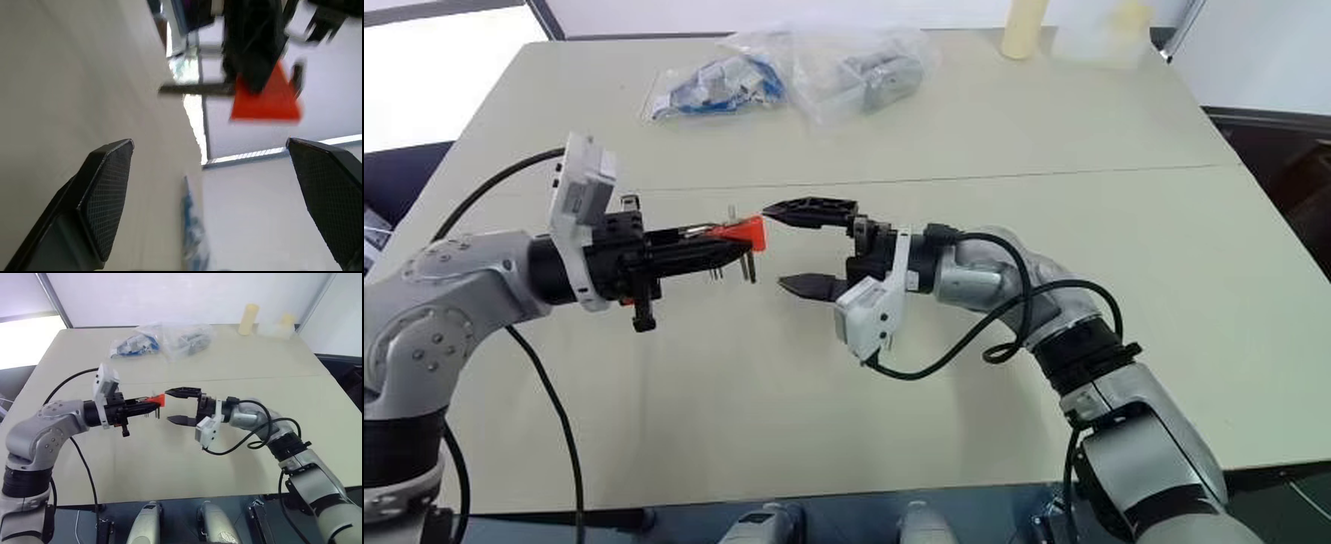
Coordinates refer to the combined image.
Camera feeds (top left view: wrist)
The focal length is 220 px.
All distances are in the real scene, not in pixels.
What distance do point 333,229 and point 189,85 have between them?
11.8 cm

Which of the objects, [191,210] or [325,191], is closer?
[325,191]

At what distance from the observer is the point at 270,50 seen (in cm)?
11.9

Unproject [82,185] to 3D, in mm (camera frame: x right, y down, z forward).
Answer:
(-27, 14, 62)

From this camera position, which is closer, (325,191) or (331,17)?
(325,191)

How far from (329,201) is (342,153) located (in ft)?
0.054

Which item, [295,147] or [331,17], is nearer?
[295,147]

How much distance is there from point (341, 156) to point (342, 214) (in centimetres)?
1.8

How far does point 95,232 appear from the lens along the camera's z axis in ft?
0.206

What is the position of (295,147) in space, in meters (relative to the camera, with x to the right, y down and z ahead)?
(0.051, 0.005, 0.096)

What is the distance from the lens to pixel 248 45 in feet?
0.401

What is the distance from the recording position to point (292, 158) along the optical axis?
99 millimetres

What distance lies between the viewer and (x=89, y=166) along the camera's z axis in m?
0.069

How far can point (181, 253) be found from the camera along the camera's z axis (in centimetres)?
41.2

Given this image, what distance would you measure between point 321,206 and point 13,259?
0.091 meters

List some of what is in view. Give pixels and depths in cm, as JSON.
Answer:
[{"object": "holder", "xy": [265, 102], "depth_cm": 12.4}]

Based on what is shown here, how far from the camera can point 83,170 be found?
6.8cm

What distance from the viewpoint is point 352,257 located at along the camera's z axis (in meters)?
0.064
